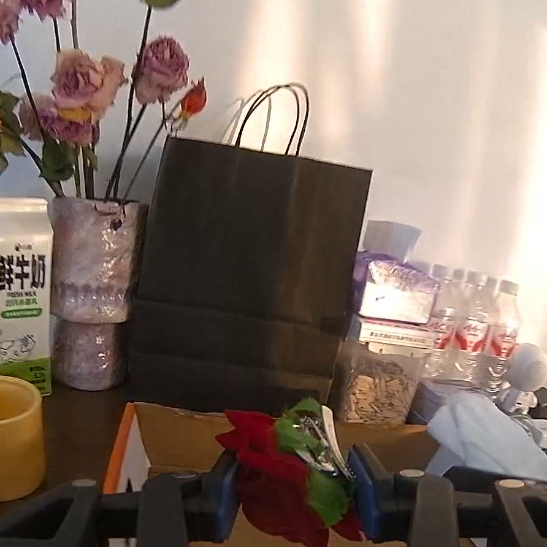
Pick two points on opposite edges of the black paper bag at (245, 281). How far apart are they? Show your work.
Actual span: about 25.9 cm
Opposite edges: (138, 265), (350, 298)
Apparent span = sqrt((350 - 138)^2 + (298 - 265)^2) = 215 px
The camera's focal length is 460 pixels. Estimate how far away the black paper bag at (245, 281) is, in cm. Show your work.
Depth = focal length * actual span / apparent span = 460 * 25.9 / 215 = 55.4 cm
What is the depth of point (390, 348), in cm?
56.1
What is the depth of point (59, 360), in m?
0.538
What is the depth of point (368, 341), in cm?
55.6
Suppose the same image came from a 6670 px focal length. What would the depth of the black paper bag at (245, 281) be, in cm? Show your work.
Depth = focal length * actual span / apparent span = 6670 * 25.9 / 215 = 803.5 cm
